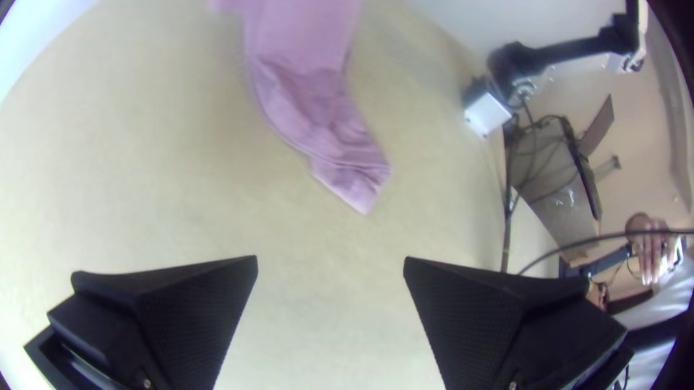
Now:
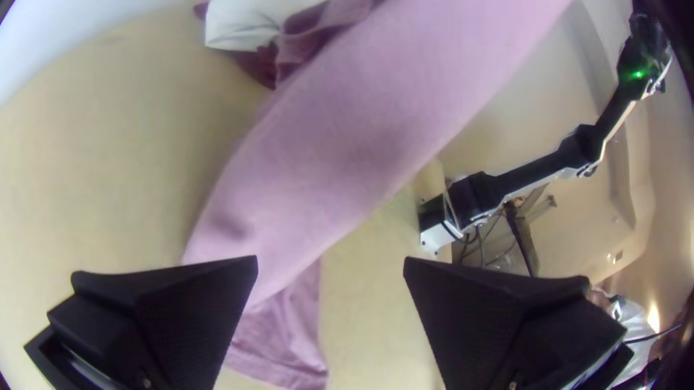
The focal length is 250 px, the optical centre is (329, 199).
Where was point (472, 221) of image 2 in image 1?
[515, 87]
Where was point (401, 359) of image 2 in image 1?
[439, 235]
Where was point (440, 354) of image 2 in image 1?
on the gripper
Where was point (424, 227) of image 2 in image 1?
[468, 103]
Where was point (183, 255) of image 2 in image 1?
[193, 78]
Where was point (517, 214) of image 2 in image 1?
[580, 149]
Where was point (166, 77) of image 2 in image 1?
out of view
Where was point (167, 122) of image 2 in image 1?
[198, 6]
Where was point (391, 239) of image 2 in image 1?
[427, 103]
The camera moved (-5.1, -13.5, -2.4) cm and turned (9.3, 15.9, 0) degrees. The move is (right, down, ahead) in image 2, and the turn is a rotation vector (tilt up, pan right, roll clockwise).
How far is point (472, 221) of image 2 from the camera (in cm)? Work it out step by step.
Same point in image 1: (515, 87)
Lens distortion: too large to triangulate
Depth by eye ≈ 34.1 cm
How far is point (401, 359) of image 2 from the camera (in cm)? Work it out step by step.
Same point in image 1: (439, 235)
Lens distortion: too large to triangulate
Depth by eye ≈ 27.1 cm
